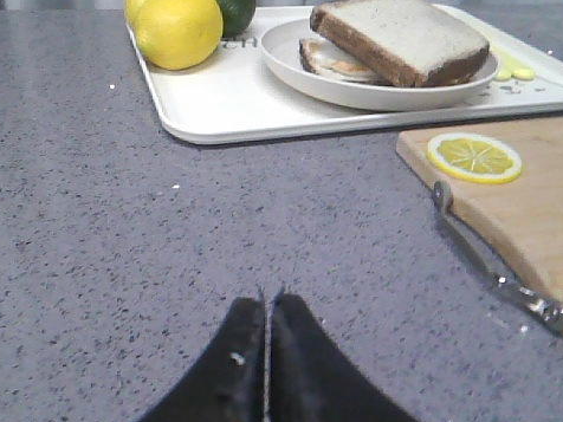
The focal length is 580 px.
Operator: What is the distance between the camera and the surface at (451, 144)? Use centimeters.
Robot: 38.1 centimeters
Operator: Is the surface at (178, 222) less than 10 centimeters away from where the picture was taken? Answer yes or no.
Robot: no
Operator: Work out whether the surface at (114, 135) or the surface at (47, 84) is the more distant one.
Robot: the surface at (47, 84)
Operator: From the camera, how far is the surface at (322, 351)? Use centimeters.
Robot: 9.5 centimeters
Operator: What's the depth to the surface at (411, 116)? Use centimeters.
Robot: 43.2 centimeters
